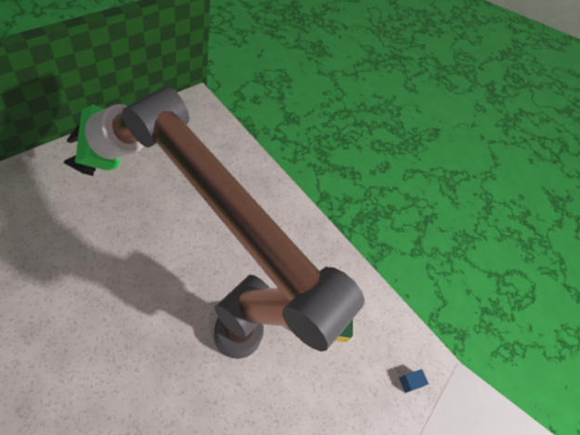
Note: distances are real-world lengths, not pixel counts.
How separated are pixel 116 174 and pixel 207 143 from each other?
0.187 meters

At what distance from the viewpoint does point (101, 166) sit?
671 mm

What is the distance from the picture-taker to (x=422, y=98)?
2.152 meters

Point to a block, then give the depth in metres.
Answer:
(413, 381), 0.702 metres

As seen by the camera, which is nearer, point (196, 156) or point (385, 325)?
point (196, 156)

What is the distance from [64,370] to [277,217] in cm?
42.3

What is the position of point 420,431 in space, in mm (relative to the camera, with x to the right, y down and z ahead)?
(200, 330, 688)

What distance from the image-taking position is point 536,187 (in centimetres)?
197.4

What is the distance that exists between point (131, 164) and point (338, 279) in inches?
21.99

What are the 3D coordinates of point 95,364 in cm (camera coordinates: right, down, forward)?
(-28.4, 21.5, 65.2)

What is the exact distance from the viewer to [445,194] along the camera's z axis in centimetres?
185.0

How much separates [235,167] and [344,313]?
522 millimetres

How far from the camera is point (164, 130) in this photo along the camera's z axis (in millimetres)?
551

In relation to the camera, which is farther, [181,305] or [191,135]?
[181,305]

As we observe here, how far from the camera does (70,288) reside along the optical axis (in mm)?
704

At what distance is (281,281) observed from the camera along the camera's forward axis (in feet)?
1.495

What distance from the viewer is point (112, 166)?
670 mm

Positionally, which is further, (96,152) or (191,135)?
(96,152)
